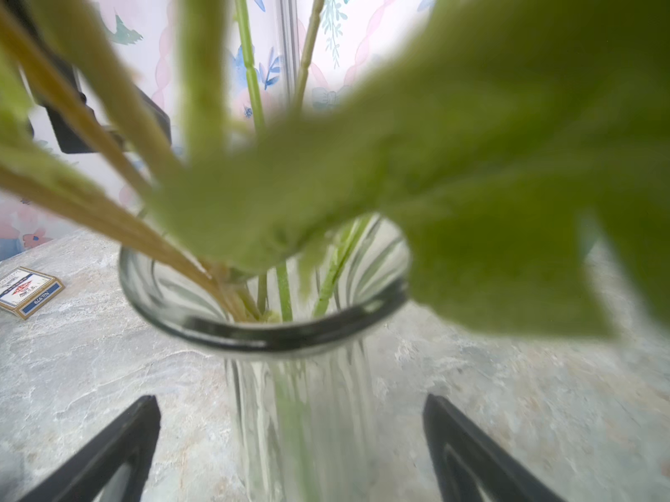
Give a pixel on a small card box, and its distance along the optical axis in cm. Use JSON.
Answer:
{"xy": [22, 290], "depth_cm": 32.0}

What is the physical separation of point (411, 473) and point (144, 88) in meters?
0.682

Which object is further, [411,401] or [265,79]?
[265,79]

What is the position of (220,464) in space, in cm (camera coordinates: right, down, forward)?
(-9.3, 16.1, 21.6)

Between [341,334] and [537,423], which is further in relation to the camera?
[537,423]

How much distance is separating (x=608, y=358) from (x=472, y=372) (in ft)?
0.410

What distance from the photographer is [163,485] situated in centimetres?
20.2

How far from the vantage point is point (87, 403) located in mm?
241

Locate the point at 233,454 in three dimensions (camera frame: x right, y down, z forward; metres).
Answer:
(-0.085, 0.158, 0.222)

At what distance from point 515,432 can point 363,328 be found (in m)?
0.261

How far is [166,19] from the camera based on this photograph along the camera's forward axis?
48.5cm

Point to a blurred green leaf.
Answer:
(476, 195)

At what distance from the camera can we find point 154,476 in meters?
0.206

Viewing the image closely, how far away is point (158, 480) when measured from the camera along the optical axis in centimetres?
20.4

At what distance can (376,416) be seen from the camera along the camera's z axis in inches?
9.94

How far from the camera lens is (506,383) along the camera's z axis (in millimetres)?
281

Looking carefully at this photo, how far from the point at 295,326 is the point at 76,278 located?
480 millimetres

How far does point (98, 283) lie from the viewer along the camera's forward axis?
359 millimetres

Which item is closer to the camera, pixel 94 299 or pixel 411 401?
pixel 411 401
